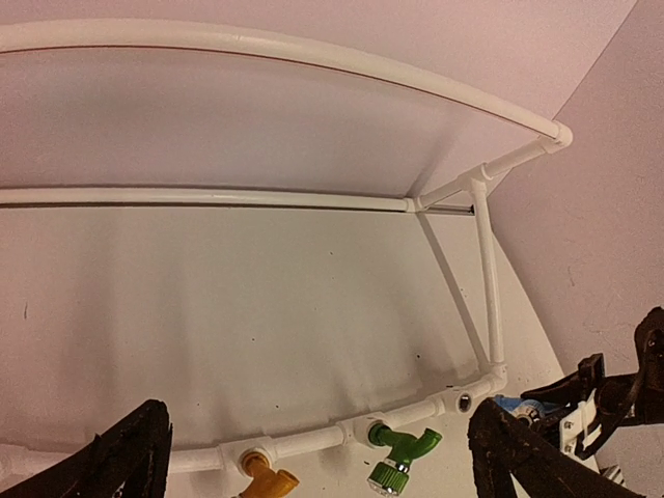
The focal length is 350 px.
is the pipe at pixel (x=148, y=33) on the left of the claw?
A) No
B) Yes
Answer: B) Yes
Given the pipe at pixel (x=148, y=33), is the green faucet at pixel (x=388, y=479) left or right of it in the image?
A) right
B) left
Answer: A) right
Does forward motion of 40 cm put the gripper's fingertips on the far side of the point level with the pipe at pixel (x=148, y=33)?
A) Yes
B) No
Answer: A) Yes
To place the green faucet at pixel (x=388, y=479) at the pipe at pixel (x=148, y=33), would a person move it down or up in the picture?
A) up
B) down
Answer: A) up
